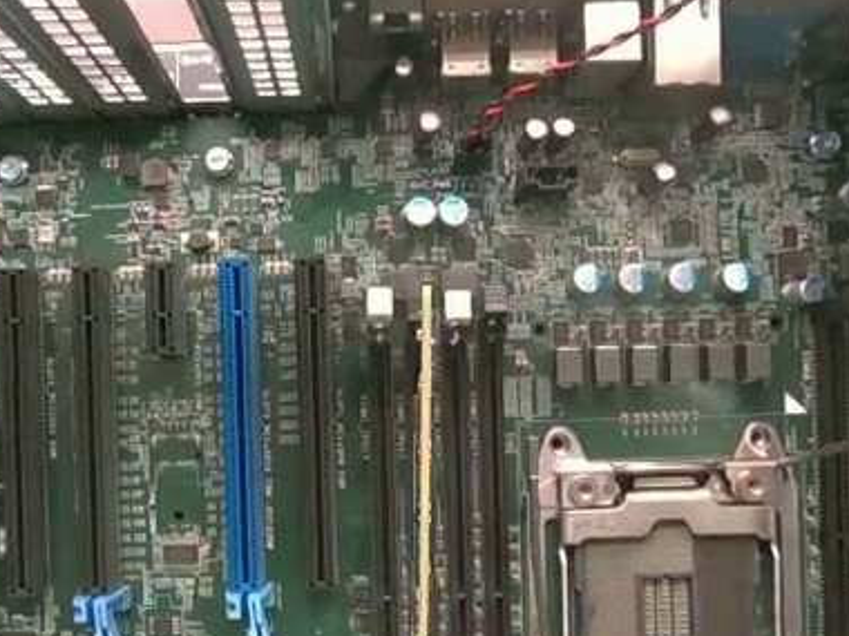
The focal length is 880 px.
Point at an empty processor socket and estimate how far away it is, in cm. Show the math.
Position in the image: (669, 603)
Edges: (562, 603), (803, 600)
Span in the image = sqrt((803 - 562)^2 + (603 - 600)^2) = 241 px
True span ≈ 6.8 cm
Distance = focal length * true span / span in the image = 880 * 6.8 / 241 = 24.8 cm
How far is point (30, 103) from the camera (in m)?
0.235
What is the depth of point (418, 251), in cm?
24.8
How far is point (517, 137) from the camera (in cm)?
24.8
